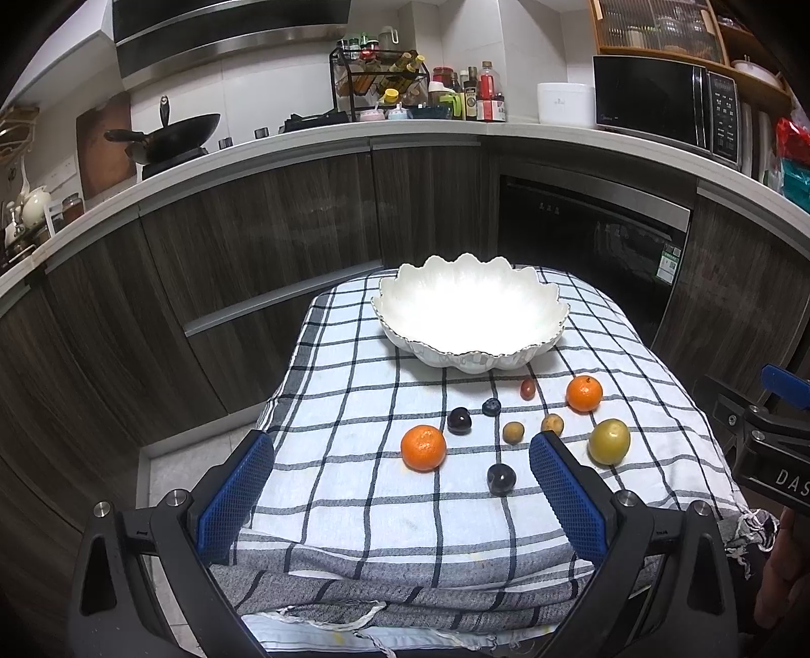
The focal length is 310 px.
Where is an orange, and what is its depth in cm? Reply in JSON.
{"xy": [423, 446], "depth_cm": 27.6}
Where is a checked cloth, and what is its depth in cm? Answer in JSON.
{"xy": [347, 535], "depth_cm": 23.5}
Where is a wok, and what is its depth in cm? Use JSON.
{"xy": [184, 135], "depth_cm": 54.5}
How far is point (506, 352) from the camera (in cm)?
41.7
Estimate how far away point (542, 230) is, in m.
0.77
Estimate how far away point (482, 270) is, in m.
0.53
